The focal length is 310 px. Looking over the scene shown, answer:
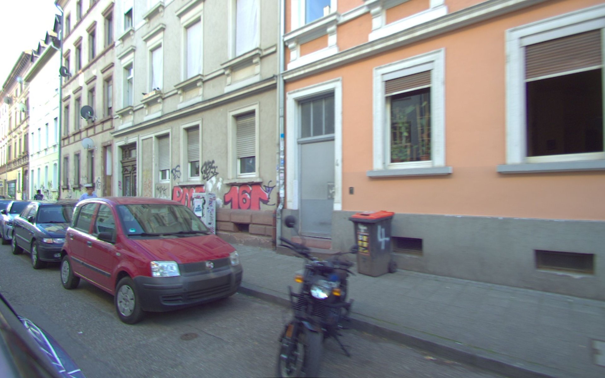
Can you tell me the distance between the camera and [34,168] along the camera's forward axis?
27.3 metres

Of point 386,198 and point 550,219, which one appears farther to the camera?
point 386,198

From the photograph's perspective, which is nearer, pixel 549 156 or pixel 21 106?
pixel 549 156

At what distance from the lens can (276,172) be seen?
792 centimetres

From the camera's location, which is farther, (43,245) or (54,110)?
(54,110)

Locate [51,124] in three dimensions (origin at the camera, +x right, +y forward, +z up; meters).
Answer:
(-18.41, 23.54, 4.63)

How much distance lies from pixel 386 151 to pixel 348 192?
1.14 meters

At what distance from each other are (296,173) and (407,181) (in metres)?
2.79

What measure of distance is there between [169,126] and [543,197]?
11.1 metres

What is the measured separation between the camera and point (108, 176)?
53.8 feet

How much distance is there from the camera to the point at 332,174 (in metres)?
7.06

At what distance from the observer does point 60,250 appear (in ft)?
17.5

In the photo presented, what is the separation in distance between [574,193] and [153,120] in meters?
12.4

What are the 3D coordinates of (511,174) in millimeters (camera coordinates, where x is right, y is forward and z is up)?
(3214, 4717, 193)

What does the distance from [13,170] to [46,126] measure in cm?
1507

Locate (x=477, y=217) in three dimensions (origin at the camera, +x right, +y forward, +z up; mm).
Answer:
(2799, 4892, -447)

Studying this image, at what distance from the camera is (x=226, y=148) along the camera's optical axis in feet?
30.4

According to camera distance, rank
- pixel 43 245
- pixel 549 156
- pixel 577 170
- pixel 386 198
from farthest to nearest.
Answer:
1. pixel 43 245
2. pixel 386 198
3. pixel 549 156
4. pixel 577 170

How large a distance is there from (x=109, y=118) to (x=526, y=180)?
16775mm

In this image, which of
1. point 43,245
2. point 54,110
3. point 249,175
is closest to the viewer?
point 43,245

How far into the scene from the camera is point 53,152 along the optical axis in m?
22.9

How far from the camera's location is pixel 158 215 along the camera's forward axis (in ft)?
18.3

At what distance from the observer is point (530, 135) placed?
461 centimetres
